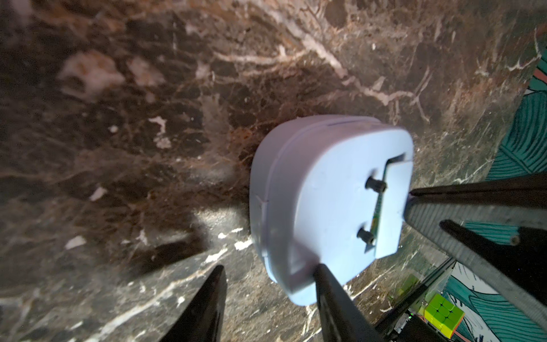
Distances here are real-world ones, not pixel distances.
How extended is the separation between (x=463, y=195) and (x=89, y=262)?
0.576 ft

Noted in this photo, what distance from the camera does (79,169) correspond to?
6.8 cm

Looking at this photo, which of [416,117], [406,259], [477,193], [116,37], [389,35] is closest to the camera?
[116,37]

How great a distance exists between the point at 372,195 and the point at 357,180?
0.019 meters

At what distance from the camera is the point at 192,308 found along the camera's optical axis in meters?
0.067

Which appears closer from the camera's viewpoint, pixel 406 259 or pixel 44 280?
pixel 44 280

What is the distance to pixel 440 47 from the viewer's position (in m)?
0.162

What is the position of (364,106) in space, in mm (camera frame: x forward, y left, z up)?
(136, -68, 39)

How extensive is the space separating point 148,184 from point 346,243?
0.321 feet

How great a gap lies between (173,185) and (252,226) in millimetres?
44

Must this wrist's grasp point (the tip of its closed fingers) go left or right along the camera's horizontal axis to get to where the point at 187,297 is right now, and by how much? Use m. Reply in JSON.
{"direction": "left", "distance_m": 0.046}

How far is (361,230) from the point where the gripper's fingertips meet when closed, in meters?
0.054

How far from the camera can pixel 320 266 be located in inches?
3.57

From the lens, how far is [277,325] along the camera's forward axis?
0.167m

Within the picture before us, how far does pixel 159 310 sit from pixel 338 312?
0.093 meters

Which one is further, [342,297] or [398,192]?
[398,192]

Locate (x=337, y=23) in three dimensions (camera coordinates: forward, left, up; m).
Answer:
(0.103, -0.037, 0.072)

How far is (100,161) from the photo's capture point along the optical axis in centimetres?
7.0

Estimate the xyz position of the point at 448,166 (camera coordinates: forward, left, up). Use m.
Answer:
(0.264, -0.249, -0.001)

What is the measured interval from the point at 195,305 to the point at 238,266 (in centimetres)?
5.5

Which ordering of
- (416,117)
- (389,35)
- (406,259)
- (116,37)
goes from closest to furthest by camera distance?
(116,37) < (389,35) < (416,117) < (406,259)

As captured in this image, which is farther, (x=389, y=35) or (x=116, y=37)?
(x=389, y=35)

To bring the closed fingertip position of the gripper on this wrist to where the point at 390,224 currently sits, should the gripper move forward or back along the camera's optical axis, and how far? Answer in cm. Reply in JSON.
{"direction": "forward", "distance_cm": 1.8}

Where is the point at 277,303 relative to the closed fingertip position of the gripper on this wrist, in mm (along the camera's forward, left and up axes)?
(61, -7, -55)

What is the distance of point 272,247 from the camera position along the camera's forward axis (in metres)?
0.090

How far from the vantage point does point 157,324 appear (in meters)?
0.105

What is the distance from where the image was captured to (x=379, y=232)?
114mm
